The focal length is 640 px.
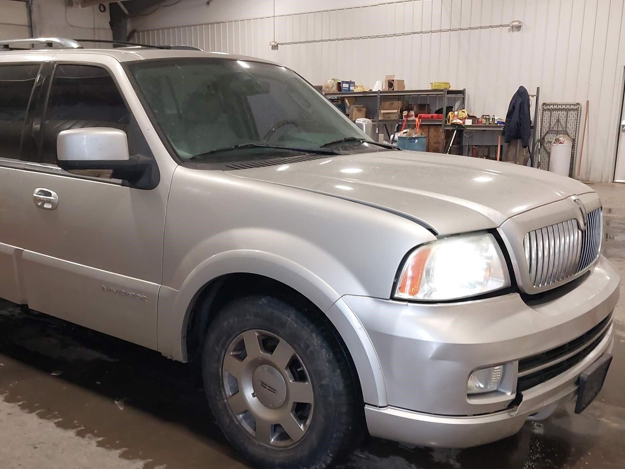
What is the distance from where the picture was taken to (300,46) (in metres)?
17.5

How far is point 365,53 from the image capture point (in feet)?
53.6

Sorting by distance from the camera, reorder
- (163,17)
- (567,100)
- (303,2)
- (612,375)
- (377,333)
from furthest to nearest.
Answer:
(163,17), (303,2), (567,100), (612,375), (377,333)

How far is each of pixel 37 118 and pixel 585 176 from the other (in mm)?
13174

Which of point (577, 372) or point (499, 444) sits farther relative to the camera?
point (499, 444)

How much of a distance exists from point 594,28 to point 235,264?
1324 cm

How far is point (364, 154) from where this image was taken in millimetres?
3262

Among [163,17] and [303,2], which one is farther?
[163,17]

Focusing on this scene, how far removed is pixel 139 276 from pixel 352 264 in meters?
1.08

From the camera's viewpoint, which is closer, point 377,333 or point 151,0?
point 377,333

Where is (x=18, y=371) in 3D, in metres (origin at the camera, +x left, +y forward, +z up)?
(1.70, 3.58, -0.80)

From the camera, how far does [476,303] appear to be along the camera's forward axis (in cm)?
217

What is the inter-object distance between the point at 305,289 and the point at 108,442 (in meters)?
1.31

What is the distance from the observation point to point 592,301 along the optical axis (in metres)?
2.56

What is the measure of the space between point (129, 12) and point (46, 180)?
65.0 ft

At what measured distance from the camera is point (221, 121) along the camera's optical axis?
306 centimetres

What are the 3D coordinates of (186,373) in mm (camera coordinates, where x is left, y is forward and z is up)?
(733, 3645, -805)

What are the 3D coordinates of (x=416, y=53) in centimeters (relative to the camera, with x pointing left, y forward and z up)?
(-243, 1553, 422)

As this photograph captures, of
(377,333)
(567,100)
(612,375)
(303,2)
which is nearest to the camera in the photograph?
(377,333)

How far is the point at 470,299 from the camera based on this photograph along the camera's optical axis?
7.15ft

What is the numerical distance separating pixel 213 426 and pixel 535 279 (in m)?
1.62

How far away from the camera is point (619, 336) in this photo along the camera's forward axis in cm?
443

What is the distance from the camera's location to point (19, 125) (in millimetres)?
3341
